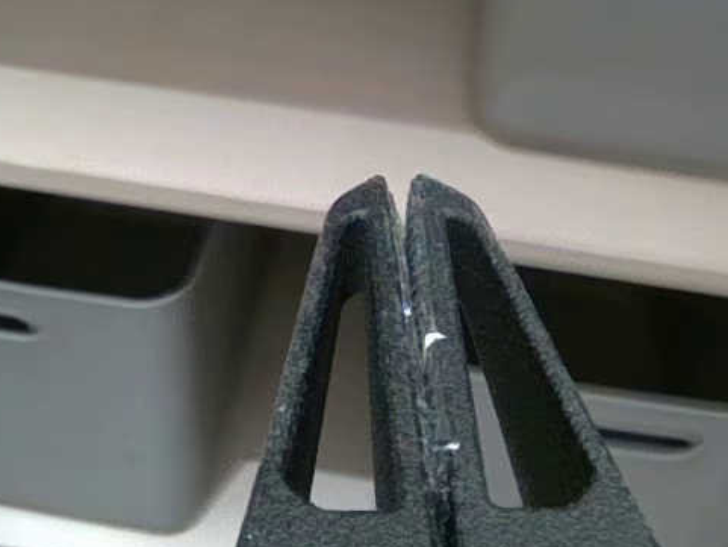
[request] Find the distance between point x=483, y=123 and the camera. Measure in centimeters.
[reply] 48.1 cm
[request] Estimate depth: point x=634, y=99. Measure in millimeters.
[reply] 447 mm
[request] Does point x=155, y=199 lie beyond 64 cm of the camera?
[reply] no
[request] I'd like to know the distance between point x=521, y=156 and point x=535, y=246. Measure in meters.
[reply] 0.055 m
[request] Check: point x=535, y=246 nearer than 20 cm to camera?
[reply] no
